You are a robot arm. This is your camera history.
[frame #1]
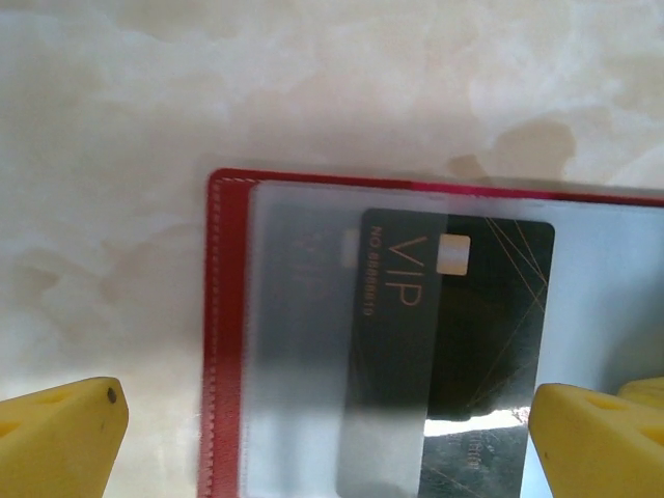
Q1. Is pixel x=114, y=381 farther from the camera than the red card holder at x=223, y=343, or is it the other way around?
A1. red card holder at x=223, y=343

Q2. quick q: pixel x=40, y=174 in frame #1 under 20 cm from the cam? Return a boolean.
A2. true

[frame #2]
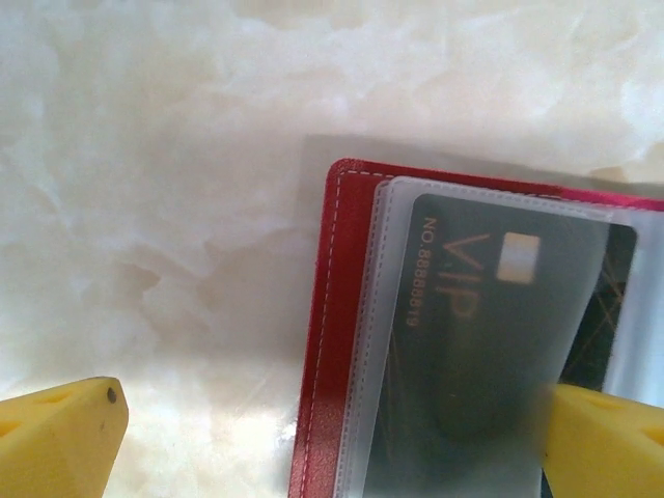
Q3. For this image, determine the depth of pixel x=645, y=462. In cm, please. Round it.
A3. 6

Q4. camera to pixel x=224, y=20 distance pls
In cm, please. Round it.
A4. 11

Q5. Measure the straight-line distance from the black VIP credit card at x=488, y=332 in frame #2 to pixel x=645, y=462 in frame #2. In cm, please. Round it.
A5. 3

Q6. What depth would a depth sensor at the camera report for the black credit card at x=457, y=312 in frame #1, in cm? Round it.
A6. 12

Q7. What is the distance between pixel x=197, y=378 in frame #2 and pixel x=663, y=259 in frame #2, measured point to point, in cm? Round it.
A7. 12

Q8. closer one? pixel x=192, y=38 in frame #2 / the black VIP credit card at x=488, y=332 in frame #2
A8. black VIP credit card at x=488, y=332 in frame #2

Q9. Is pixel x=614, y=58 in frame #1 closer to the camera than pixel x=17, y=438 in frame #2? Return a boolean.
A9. false

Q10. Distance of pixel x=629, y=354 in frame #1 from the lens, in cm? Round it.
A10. 12

